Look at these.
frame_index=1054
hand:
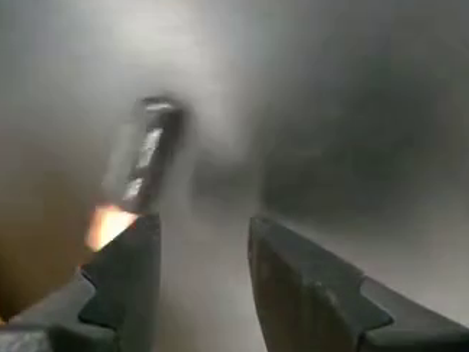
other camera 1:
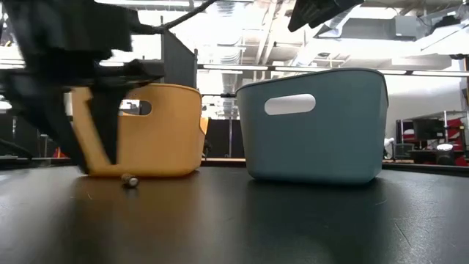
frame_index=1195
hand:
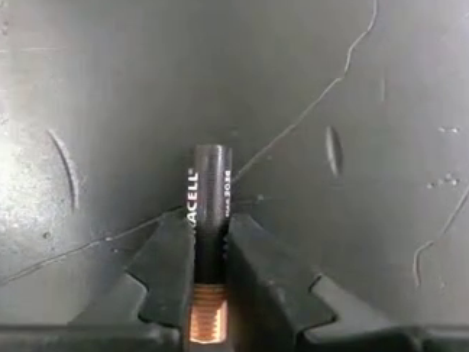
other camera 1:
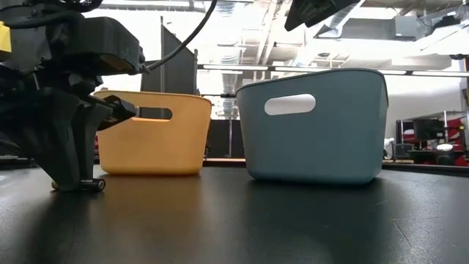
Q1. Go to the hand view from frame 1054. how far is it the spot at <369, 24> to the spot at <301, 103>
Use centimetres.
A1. 2.4 cm

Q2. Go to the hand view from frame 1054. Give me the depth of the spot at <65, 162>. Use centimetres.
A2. 13.2 cm

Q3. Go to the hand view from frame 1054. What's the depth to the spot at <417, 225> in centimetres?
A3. 12.2 cm

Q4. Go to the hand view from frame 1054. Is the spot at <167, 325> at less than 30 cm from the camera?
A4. Yes

